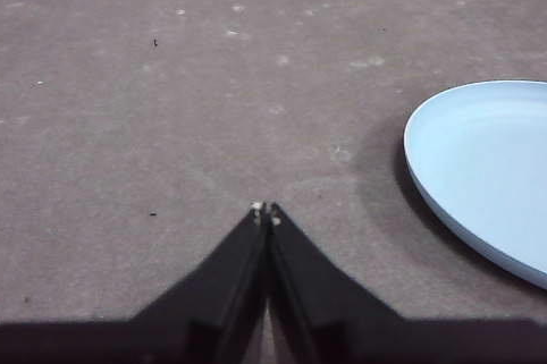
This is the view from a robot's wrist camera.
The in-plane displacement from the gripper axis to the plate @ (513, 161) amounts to 161 millimetres right and 73 millimetres down.
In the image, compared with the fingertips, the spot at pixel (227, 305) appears lower.
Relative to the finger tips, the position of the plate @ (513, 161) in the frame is higher.
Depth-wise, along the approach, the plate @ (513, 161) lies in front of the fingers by 192 millimetres.
